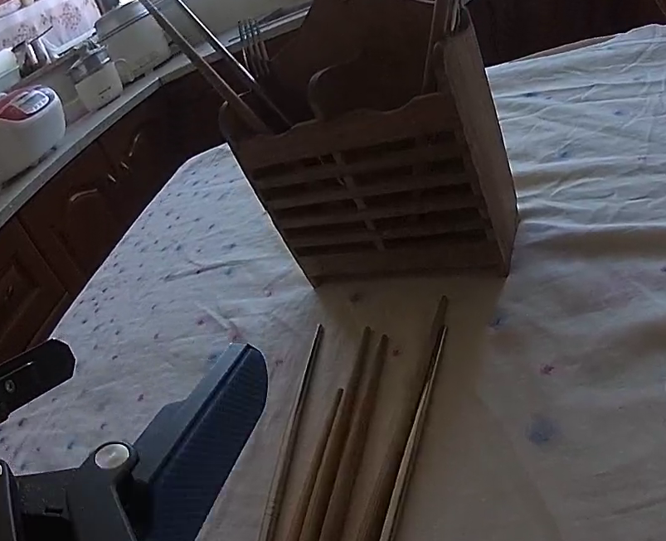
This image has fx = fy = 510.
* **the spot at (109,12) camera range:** 1.70 metres
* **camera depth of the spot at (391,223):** 0.29 metres
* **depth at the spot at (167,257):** 0.50 metres
